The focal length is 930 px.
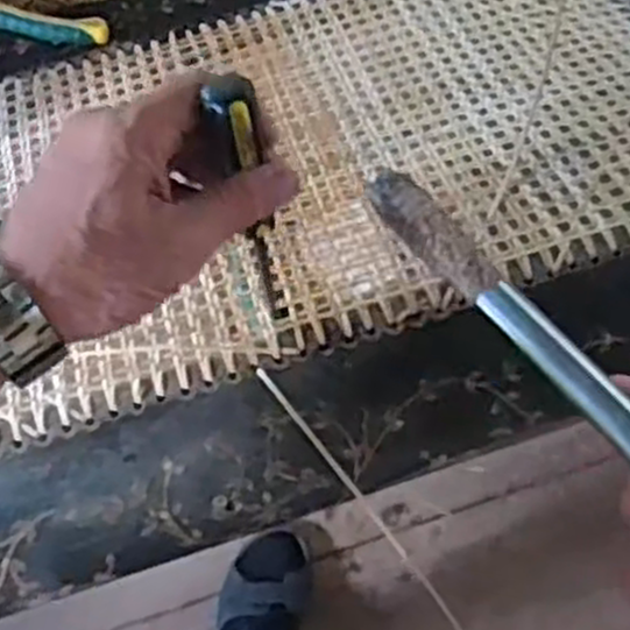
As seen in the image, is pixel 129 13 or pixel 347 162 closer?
pixel 347 162

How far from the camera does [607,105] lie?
568 millimetres

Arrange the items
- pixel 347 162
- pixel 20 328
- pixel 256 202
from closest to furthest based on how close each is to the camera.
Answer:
pixel 20 328 < pixel 256 202 < pixel 347 162

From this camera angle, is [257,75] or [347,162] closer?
[347,162]

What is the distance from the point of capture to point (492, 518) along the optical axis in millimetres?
1304

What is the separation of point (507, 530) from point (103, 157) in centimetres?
107.0

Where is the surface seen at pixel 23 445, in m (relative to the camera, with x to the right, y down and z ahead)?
(-0.147, 0.065, 0.473)

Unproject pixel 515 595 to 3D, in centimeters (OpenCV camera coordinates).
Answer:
(26.8, 37.4, 128.3)

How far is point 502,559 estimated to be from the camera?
50.87 inches

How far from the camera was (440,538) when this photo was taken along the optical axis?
130.6 cm

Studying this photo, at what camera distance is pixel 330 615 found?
1.26 metres

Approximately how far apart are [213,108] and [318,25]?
0.32 metres

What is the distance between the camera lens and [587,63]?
60.0 cm

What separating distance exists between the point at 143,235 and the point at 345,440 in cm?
18.1

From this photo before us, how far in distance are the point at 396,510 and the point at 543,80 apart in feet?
2.66

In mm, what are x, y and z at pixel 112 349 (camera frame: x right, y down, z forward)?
(-108, 18, 495)

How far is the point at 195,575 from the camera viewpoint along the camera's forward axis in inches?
50.06

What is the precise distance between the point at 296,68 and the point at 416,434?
0.27m

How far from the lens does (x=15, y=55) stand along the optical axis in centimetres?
65.2

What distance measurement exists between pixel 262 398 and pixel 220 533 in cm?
7.4

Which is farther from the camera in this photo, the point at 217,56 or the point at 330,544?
the point at 330,544

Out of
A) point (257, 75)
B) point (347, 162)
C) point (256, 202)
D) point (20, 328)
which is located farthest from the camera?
point (257, 75)

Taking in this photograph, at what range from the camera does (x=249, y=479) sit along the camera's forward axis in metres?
0.48
